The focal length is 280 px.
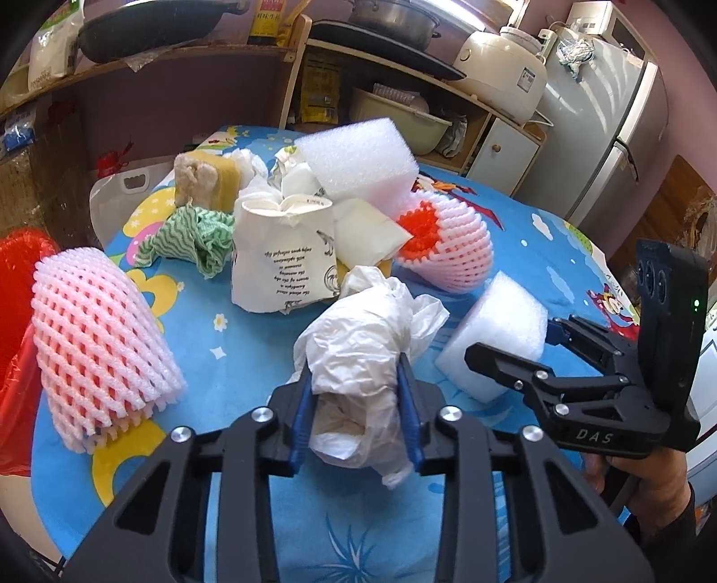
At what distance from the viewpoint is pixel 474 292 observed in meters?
0.27

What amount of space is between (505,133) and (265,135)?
0.62 meters

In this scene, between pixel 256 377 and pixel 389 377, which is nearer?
pixel 389 377

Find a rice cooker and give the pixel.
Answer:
(506, 72)

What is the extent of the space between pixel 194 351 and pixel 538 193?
3.550ft

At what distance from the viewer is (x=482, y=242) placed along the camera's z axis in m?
0.20

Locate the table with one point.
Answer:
(358, 533)

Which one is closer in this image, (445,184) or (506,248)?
(506,248)

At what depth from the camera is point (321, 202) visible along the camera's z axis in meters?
0.14

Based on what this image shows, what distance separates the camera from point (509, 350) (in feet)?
0.46

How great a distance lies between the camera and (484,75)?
0.49m

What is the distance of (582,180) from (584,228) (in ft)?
0.55

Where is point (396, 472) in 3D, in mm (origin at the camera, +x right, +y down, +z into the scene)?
(19, 83, 109)

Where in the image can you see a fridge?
(596, 130)

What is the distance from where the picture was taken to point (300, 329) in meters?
0.18

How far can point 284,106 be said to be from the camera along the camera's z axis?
1.358 ft

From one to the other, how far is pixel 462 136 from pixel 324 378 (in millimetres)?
745

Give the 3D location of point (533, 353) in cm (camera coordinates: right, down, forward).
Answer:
(10.6, 3.5, 14.0)

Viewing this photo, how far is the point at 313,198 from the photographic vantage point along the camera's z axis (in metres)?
0.14

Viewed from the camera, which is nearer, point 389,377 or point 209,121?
point 389,377
